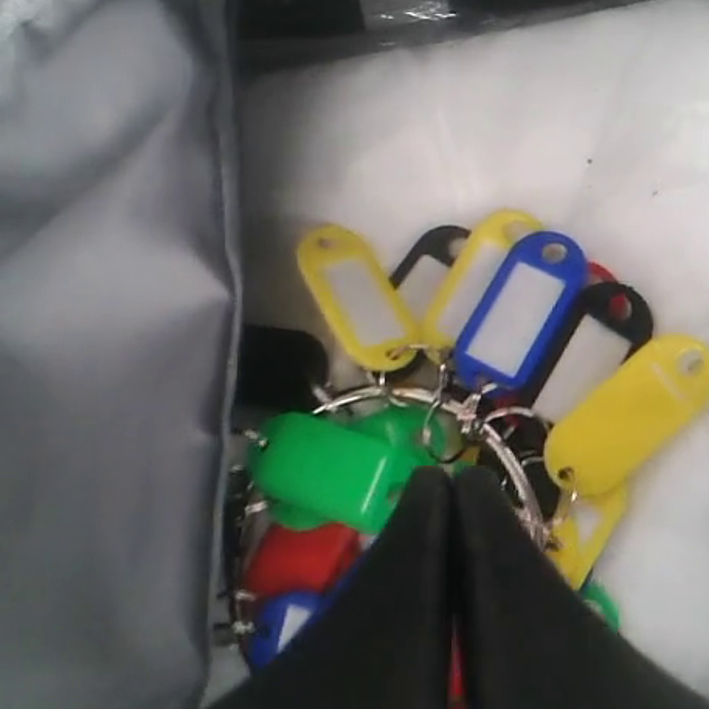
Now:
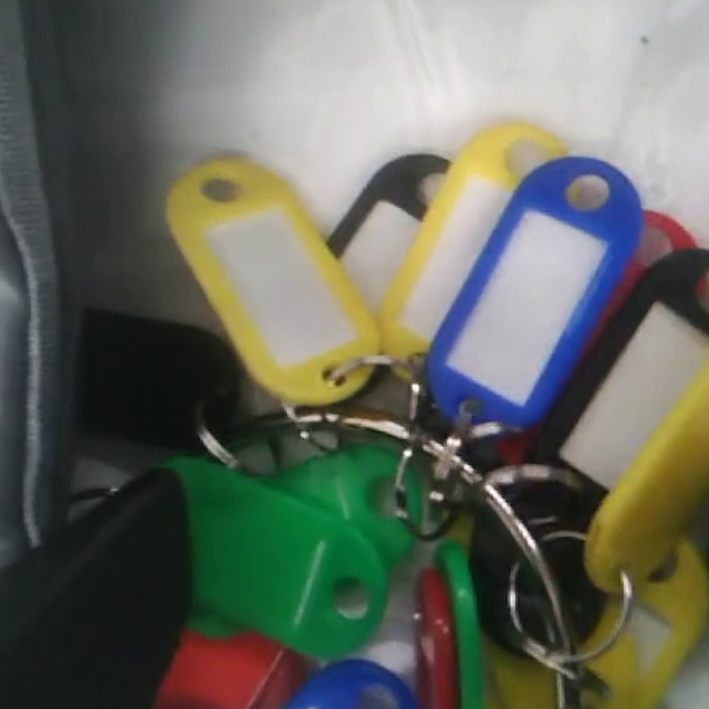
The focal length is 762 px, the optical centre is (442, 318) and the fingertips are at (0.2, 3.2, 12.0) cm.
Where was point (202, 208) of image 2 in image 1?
[319, 253]
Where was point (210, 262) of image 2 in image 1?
[322, 285]
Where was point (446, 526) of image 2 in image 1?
[459, 454]
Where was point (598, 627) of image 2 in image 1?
[556, 511]
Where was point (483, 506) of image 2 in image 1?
[483, 440]
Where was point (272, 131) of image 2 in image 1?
[356, 210]
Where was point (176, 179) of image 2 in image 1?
[294, 238]
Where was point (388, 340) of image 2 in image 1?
[424, 336]
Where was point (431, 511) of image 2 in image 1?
[450, 445]
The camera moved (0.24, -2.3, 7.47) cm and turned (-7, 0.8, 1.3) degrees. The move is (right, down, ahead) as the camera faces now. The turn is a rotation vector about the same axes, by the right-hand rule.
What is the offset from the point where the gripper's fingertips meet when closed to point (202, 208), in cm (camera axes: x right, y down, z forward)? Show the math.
Same point in image 1: (319, 253)
Lens distortion: small
Corrected for the turn = (319, 253) rotated by (7, -0.8, -1.3) degrees = (303, 161)
Disparity in x = 303 - 202 = 101 px
Pixels from centre = 303 - 442 = -139 px
Depth = (focal length × move right - pixels from centre × move ahead) / disparity = (762 × 0.24 - (-139) × 7.47) / 101 = (182.88 - (-1038.33)) / 101 = 1221.21 / 101 = 12.1 cm
Right of the camera = (x - centre x) × depth / focal length = (202 - 442) × 12.1 / 762 = -3.8 cm
Down from the camera = (y - centre y) × depth / focal length = (208 - 318) × 12.1 / 762 = -1.7 cm
From the fingertips = (right, down, depth) - fingertips = (-3.8, -1.7, 12.1) - (0.2, 3.2, 12.0) = (-4.0, -4.9, 0.1) cm
Between the fingers? no
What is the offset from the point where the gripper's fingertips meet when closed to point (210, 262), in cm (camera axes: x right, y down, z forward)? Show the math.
Same point in image 1: (322, 285)
Lens distortion: small
Corrected for the turn = (322, 285) rotated by (7, -0.8, -1.3) degrees = (308, 193)
Disparity in x = 308 - 210 = 98 px
Pixels from centre = 308 - 442 = -134 px
Depth = (focal length × move right - pixels from centre × move ahead) / disparity = (762 × 0.24 - (-134) × 7.47) / 98 = (182.88 - (-1000.98)) / 98 = 1183.86 / 98 = 12.1 cm
Right of the camera = (x - centre x) × depth / focal length = (210 - 442) × 12.1 / 762 = -3.7 cm
Down from the camera = (y - centre y) × depth / focal length = (262 - 318) × 12.1 / 762 = -0.9 cm
From the fingertips = (right, down, depth) - fingertips = (-3.7, -0.9, 12.1) - (0.2, 3.2, 12.0) = (-3.9, -4.1, 0.1) cm
Between the fingers? no
